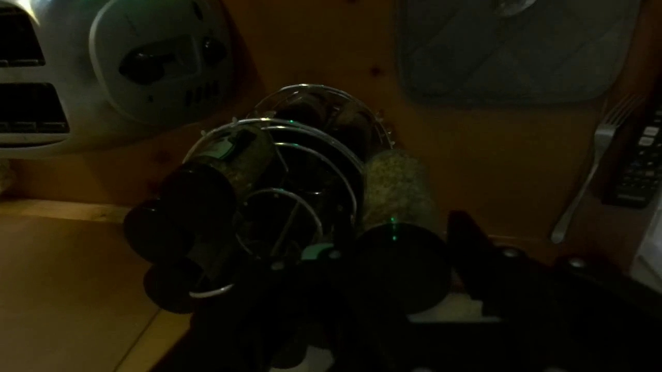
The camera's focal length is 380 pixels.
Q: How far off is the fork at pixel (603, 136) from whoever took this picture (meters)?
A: Relative to the camera, the fork at pixel (603, 136) sits at a depth of 0.404 m.
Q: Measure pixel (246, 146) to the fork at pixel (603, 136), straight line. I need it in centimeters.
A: The vector from pixel (246, 146) to the fork at pixel (603, 136) has a length of 37.5 cm.
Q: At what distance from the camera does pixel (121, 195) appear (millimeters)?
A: In this image, the depth of pixel (121, 195) is roughly 541 mm.
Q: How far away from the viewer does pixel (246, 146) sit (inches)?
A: Pixel (246, 146) sits 10.6 in from the camera.
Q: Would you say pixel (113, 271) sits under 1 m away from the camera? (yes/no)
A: yes
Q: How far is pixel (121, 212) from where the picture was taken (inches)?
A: From where the picture was taken, pixel (121, 212) is about 21.2 in away.
